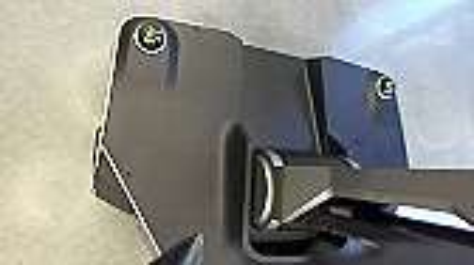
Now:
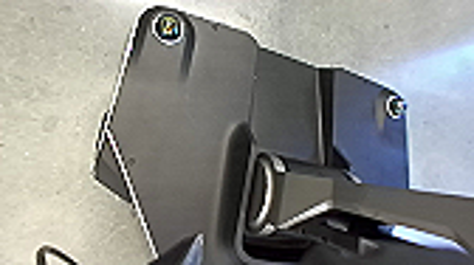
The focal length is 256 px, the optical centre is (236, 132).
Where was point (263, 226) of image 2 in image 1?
[269, 222]
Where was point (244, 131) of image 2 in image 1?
[238, 130]
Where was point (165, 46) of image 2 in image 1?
[149, 56]
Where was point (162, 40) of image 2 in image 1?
[146, 51]
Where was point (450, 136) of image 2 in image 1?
[443, 110]
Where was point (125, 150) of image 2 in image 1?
[122, 165]
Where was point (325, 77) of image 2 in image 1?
[313, 67]
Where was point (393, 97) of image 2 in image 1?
[381, 78]
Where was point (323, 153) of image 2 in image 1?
[319, 142]
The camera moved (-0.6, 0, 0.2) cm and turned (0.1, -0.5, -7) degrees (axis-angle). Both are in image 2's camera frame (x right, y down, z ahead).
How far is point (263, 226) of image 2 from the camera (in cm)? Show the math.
Same point in image 1: (269, 222)
Lens distortion: small
Without the rotation = (269, 222) rotated by (-0.1, 0.5, 7) degrees = (260, 226)
Shift in x = 260 − 263 = -3 px, too small to triangulate
Depth by eye ≈ 36.2 cm
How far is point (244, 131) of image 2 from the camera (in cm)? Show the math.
Same point in image 1: (238, 130)
Lens distortion: small
Without the rotation = (238, 130) rotated by (-0.1, 0.5, 7) degrees = (240, 131)
Shift in x = 240 − 244 = -4 px, too small to triangulate
Depth by eye ≈ 44.5 cm
